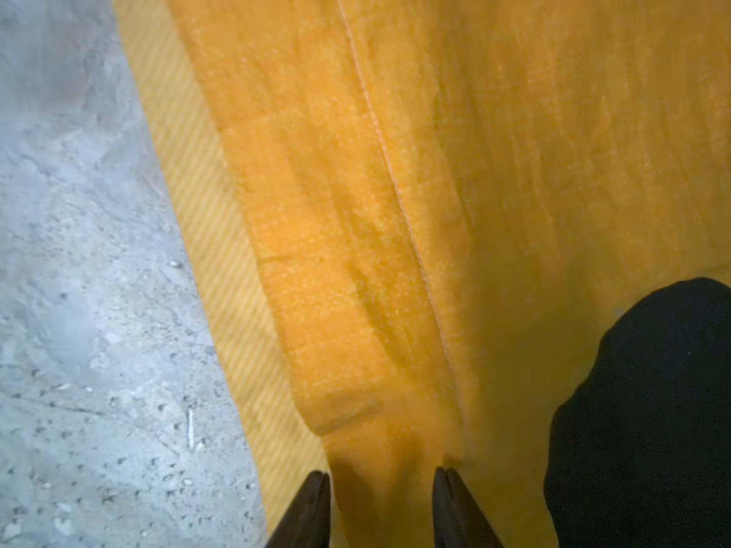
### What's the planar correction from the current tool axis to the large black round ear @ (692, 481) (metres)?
Move 0.125 metres right and 0.031 metres down.

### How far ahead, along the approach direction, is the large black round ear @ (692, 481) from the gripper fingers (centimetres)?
The large black round ear @ (692, 481): 2.8 centimetres.

